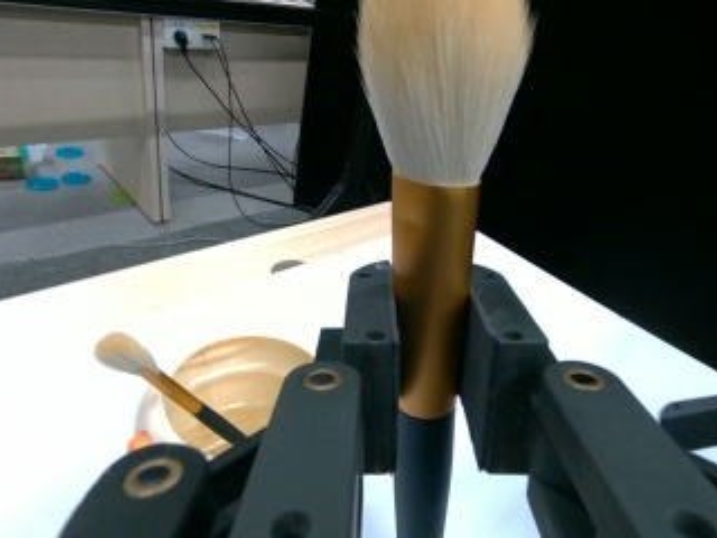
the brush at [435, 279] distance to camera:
9.0 centimetres
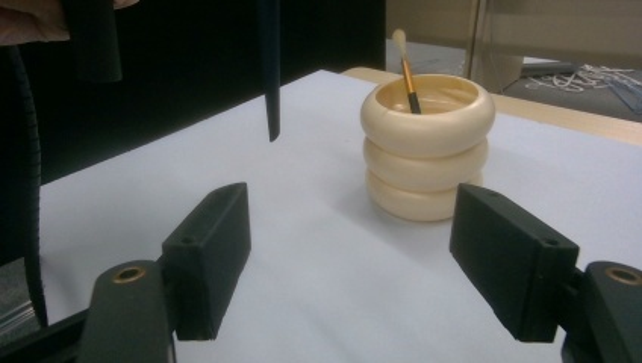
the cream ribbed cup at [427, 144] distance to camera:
22.8 centimetres
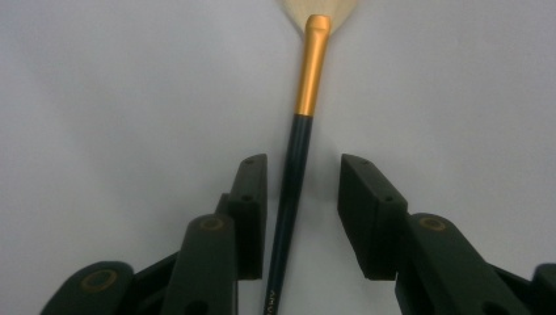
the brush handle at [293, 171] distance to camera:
10.7 centimetres
